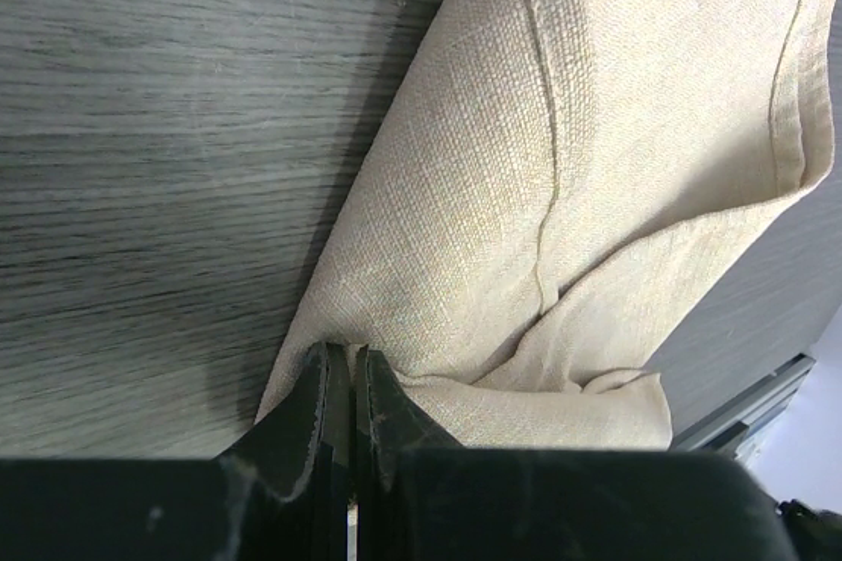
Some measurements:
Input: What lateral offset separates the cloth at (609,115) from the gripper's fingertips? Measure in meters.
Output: right: 0.079 metres
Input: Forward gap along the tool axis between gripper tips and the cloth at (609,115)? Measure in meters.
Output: 0.073 metres
